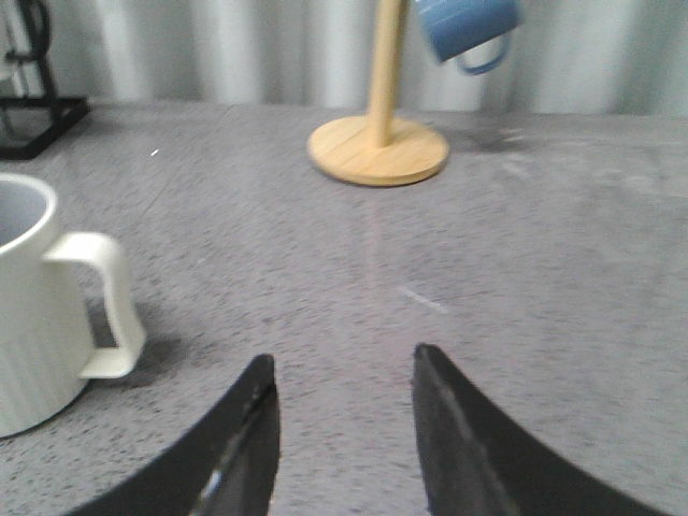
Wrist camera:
range to the HOME mug at pixel column 51, row 357 from gripper tips: 17.0 cm
